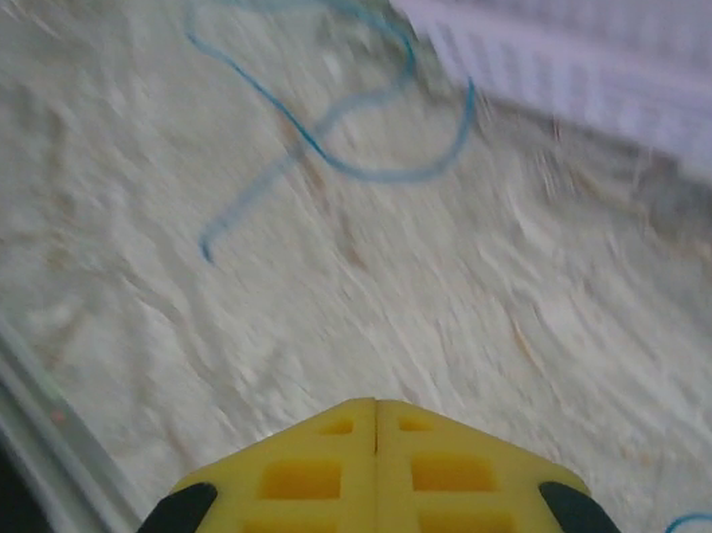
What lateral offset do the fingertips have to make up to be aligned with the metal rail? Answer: Left by 0.152m.
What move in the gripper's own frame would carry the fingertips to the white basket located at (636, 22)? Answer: Right by 0.130m, then up by 0.054m, then forward by 0.204m.
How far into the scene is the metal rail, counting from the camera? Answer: 0.282m.
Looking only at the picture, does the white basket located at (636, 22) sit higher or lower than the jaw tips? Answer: Higher.
